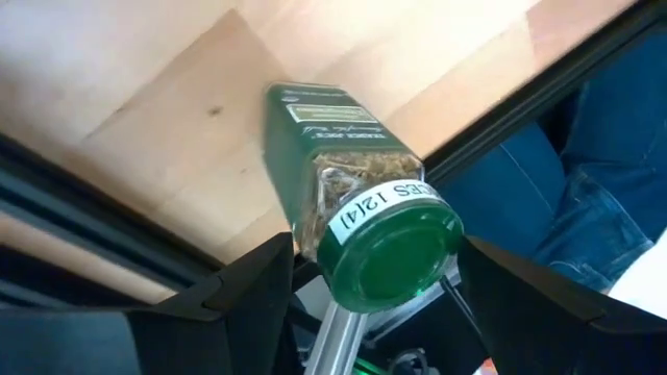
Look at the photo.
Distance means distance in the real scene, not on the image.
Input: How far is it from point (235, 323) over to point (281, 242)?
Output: Approximately 3.5 cm
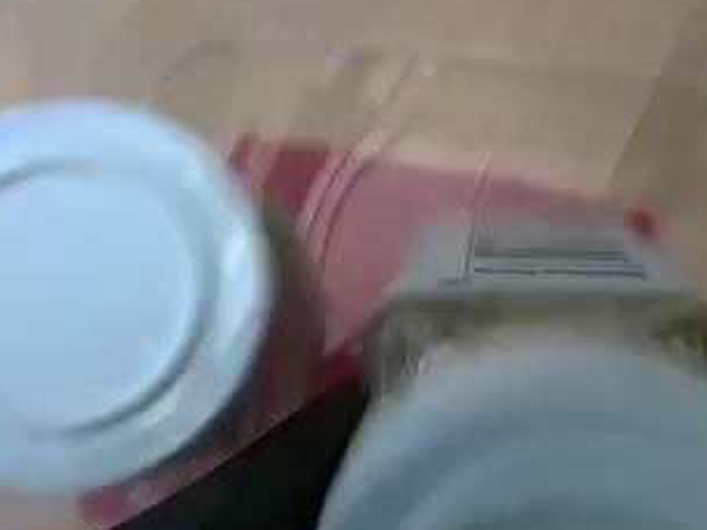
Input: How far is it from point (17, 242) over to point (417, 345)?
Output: Approximately 4.5 cm
